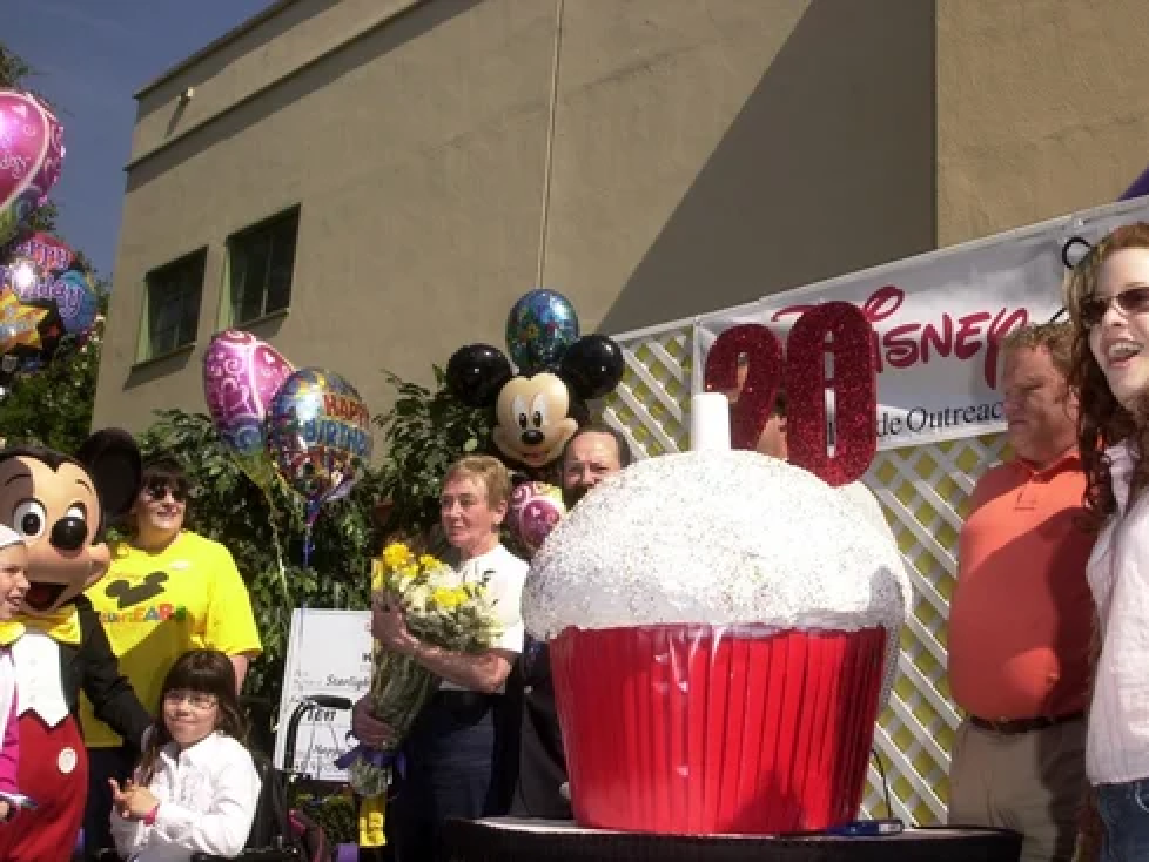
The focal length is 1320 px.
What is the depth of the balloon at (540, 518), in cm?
368.8
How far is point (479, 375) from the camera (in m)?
5.75
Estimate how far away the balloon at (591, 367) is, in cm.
496.5
